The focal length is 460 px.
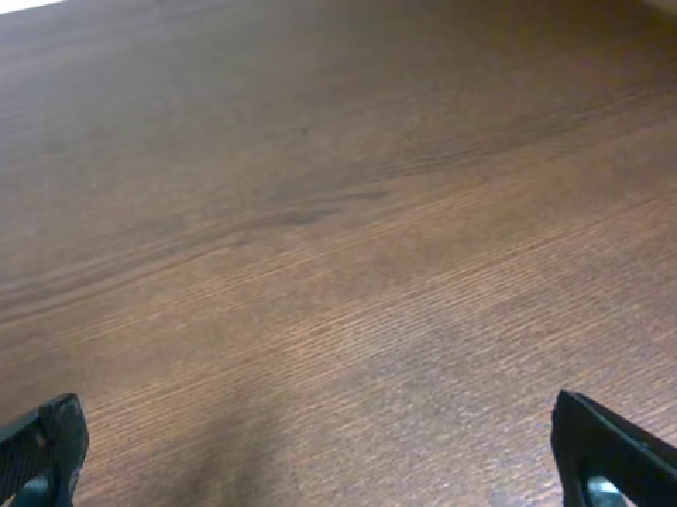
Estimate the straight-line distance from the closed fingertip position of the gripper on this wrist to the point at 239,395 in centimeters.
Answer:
13.3

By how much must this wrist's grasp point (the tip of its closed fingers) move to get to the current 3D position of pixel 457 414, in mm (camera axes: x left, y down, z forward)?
(-61, 40, 120)

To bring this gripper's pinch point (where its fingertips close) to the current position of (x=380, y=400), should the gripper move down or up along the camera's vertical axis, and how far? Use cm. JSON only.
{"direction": "down", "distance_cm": 3.5}

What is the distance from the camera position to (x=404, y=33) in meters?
0.44

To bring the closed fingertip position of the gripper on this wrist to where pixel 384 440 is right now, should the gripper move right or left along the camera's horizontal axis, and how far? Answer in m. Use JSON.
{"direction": "right", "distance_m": 0.027}

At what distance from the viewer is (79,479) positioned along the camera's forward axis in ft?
0.62

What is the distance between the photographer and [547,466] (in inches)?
7.96

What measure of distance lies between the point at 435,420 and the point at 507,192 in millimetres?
164

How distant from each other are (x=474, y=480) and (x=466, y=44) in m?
0.38

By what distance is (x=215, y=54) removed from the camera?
0.41 meters

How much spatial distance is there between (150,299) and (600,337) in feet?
0.78

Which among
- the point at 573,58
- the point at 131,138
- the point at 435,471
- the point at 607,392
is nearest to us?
the point at 435,471

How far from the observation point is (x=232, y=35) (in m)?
0.43

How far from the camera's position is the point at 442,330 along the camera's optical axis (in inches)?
9.52

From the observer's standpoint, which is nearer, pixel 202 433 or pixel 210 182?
pixel 202 433

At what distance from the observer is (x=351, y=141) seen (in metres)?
0.34

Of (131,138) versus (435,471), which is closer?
(435,471)

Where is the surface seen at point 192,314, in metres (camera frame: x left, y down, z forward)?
(0.079, 0.033, 0.242)

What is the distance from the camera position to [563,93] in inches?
14.96

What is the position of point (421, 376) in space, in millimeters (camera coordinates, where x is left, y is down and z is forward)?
(-40, 60, 226)

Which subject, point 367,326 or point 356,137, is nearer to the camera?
point 367,326

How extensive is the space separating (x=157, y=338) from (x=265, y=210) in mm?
105

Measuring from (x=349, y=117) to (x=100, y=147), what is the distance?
7.44 inches

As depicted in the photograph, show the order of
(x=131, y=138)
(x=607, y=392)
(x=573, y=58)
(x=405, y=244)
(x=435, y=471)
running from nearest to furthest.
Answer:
(x=435, y=471) → (x=607, y=392) → (x=405, y=244) → (x=131, y=138) → (x=573, y=58)

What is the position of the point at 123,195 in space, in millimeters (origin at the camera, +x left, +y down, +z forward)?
(145, -39, 297)

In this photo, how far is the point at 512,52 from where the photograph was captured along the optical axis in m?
0.42

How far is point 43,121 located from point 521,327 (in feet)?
1.23
